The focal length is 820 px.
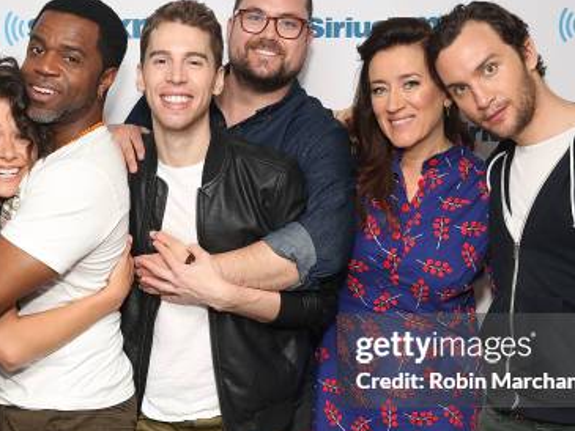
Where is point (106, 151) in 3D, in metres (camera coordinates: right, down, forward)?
(-0.40, -0.14, 1.82)

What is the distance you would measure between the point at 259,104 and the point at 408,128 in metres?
0.47

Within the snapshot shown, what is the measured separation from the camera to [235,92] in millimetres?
2329

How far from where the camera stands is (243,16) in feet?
7.49

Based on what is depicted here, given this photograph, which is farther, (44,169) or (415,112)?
(415,112)

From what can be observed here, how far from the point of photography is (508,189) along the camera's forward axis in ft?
6.64

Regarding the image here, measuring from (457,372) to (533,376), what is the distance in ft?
0.62

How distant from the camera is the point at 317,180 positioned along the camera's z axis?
2052 mm

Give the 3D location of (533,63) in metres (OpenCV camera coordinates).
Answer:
(0.59, -0.36, 2.02)

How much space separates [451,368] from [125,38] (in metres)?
1.15

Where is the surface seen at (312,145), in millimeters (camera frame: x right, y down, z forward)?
(64, -180, 2132)

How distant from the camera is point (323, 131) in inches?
85.0

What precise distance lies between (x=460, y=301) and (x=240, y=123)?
76 centimetres

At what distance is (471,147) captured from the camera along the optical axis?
2.25 meters

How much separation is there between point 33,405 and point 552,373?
3.87 feet

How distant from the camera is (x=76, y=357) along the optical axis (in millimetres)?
1769

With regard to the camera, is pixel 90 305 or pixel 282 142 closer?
pixel 90 305

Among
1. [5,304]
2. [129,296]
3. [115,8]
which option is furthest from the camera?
[115,8]

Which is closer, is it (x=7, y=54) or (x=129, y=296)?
(x=129, y=296)

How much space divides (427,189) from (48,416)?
1.05 m

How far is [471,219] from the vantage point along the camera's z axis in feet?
6.74

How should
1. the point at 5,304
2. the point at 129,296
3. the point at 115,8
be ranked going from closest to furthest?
1. the point at 5,304
2. the point at 129,296
3. the point at 115,8

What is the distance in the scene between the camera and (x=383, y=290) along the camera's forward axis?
2073mm
